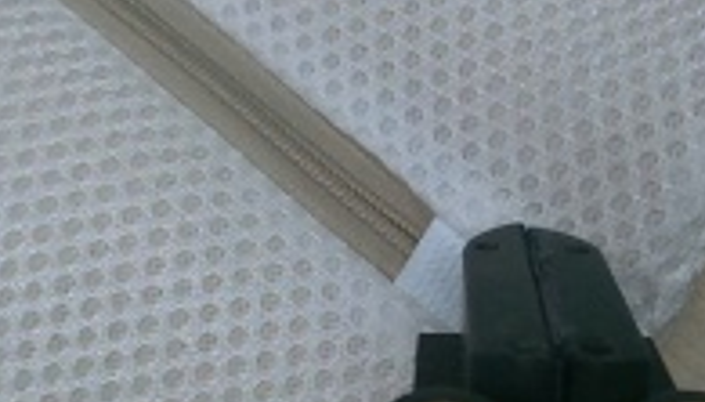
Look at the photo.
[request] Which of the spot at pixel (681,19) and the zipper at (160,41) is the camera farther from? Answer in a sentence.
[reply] Between the spot at pixel (681,19) and the zipper at (160,41), the object deeper in the scene is the zipper at (160,41).
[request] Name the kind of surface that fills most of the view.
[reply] White mesh fabric
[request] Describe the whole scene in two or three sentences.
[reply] A close-up view shows white mesh fabric with a pattern of small round holes. A beige zipper runs diagonally from the upper left towards the middle and ends at a white fabric tab. Dark gripper fingers reach in from the lower right.
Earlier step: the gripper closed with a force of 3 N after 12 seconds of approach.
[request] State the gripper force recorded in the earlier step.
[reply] The gripper force recorded was 3 N.
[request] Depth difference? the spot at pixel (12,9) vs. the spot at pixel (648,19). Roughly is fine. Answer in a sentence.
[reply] The front-to-back separation from the spot at pixel (648,19) back to the spot at pixel (12,9) is 5 centimeters.
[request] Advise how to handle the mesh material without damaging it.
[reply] Grip it gently and avoid snagging or pulling hard on the holes.
